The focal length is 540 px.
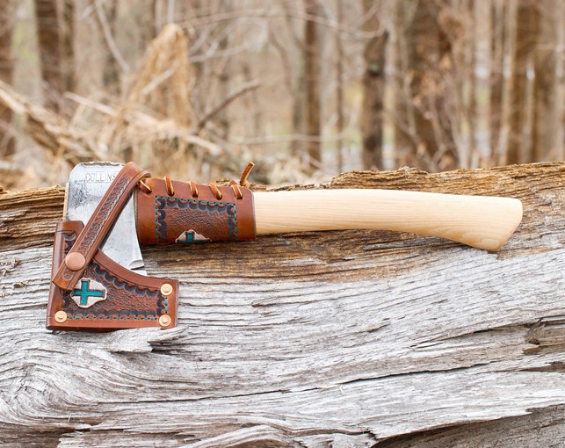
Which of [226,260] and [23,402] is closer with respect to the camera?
[23,402]

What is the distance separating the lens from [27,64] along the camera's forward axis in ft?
61.1

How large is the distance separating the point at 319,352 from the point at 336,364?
0.25ft

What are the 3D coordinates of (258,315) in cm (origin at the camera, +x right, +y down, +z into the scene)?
(-9, 34, 201)

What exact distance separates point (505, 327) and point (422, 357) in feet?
1.13

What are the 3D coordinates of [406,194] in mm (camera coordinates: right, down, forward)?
(463, -110, 2012)

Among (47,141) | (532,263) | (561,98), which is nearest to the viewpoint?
(532,263)

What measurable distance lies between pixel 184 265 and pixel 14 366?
0.67 meters

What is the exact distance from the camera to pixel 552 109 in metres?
9.43

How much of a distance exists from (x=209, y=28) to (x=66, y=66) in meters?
3.21

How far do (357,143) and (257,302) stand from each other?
1809 cm

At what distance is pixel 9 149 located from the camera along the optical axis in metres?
11.4

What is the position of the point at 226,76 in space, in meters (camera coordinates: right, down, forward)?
(-1.12, -2.93, 10.73)

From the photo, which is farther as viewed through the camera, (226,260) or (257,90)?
(257,90)

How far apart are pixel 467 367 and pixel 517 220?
587 mm

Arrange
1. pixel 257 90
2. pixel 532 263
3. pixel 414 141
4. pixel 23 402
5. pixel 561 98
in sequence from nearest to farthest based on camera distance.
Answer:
pixel 23 402 < pixel 532 263 < pixel 414 141 < pixel 561 98 < pixel 257 90

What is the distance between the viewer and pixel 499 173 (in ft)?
7.82

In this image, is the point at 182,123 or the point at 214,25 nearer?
the point at 182,123

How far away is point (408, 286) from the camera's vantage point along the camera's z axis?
2.08 metres

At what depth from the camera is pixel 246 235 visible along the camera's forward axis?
6.57ft

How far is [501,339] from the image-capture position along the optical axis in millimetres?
1986

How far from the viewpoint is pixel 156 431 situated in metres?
1.74

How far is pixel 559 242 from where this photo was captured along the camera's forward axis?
2.16 meters
